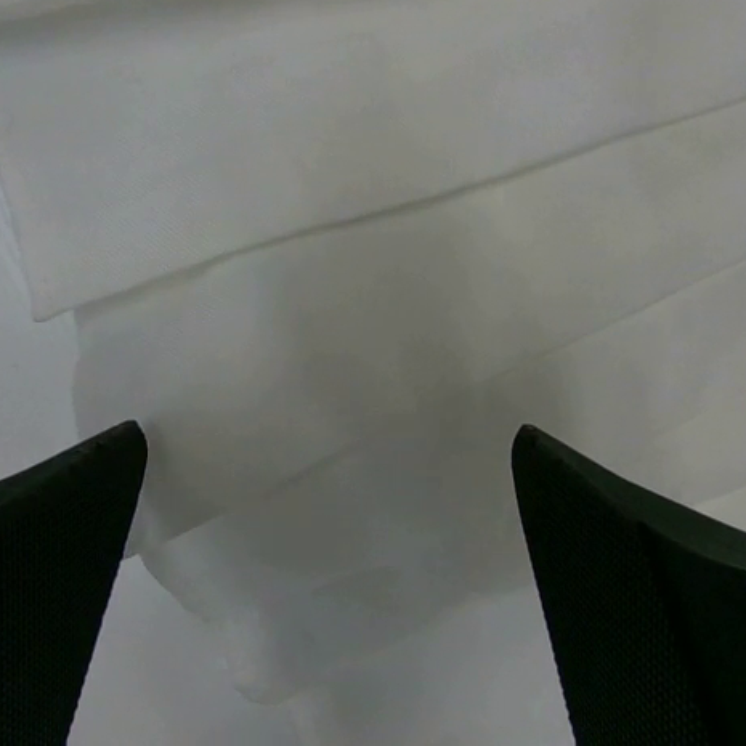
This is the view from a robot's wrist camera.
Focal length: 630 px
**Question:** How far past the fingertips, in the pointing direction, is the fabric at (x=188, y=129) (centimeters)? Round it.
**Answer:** 9

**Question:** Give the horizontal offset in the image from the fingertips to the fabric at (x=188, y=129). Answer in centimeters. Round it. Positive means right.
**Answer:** -4

